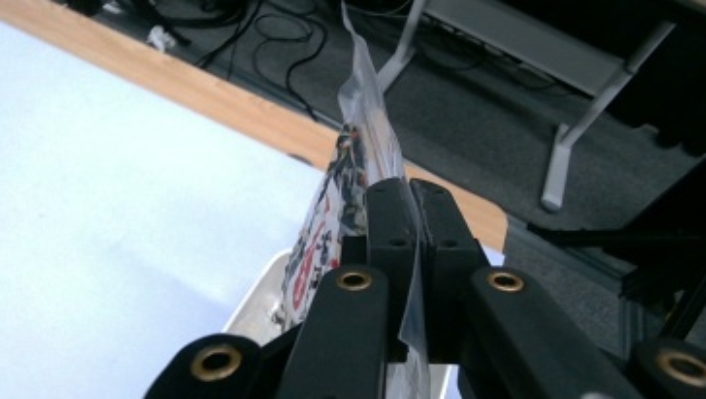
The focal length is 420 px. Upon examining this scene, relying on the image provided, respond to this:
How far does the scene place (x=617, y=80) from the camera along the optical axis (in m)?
1.36

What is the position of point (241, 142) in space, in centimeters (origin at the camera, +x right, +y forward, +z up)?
(-11.8, 45.4, 6.1)

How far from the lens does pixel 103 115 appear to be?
437 mm

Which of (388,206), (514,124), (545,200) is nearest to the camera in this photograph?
(388,206)

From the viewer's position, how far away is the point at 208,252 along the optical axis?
373 millimetres

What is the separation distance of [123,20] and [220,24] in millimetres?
327

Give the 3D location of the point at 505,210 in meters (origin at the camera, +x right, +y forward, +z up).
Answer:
(0.498, 1.360, -0.035)

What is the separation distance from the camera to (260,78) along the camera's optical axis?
1473 millimetres

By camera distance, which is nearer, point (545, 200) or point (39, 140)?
point (39, 140)

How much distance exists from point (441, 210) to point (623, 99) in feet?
6.74

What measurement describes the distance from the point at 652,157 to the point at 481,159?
2.760ft

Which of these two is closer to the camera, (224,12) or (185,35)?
(185,35)

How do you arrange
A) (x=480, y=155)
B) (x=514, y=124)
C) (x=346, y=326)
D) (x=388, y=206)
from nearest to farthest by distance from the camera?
(x=346, y=326) < (x=388, y=206) < (x=480, y=155) < (x=514, y=124)

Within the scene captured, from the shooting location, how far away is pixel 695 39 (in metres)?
1.49

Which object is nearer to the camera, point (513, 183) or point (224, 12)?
point (513, 183)

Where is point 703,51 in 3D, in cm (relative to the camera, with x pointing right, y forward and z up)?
(129.4, 150.0, 54.9)

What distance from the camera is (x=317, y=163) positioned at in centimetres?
47.9

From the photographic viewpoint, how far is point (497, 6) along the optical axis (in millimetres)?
1406

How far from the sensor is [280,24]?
168.5 cm

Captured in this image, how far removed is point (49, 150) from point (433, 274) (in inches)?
17.40

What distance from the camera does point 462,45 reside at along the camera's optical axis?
1886 millimetres

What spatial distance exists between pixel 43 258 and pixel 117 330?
3.46 inches

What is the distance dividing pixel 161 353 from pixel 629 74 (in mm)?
1550
